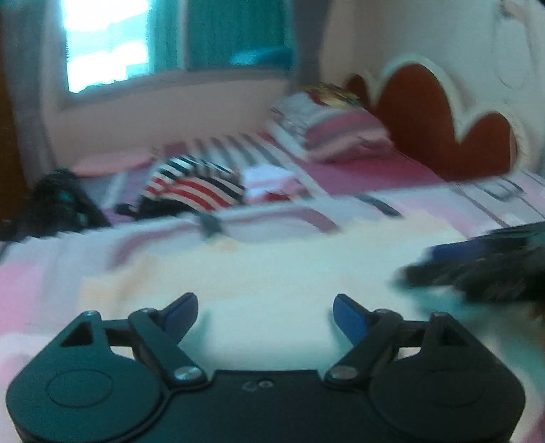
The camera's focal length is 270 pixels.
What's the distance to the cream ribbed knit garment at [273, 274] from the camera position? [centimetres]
Around 23.1 centimetres.
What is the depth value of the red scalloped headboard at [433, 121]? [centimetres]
Around 113.5 centimetres.
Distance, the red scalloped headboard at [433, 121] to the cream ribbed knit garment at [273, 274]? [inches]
Around 53.8 inches.
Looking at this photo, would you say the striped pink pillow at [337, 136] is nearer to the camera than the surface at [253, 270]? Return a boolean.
False
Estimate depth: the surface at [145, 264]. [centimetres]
Around 23.4 centimetres.
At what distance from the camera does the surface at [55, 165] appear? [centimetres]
Around 128.6 centimetres.
